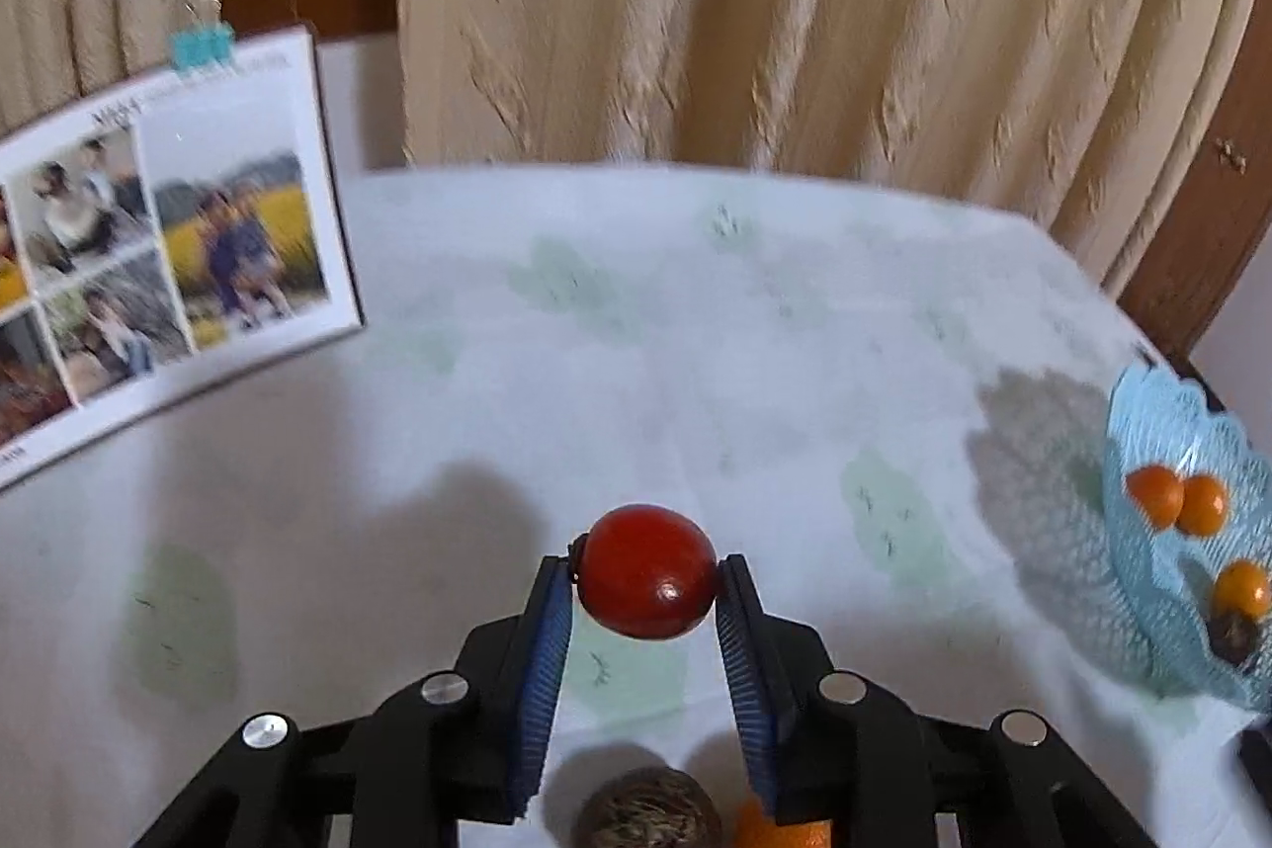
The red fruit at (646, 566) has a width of three centimetres.
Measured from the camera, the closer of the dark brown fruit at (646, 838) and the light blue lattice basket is the dark brown fruit.
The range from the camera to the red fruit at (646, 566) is eleven centimetres.
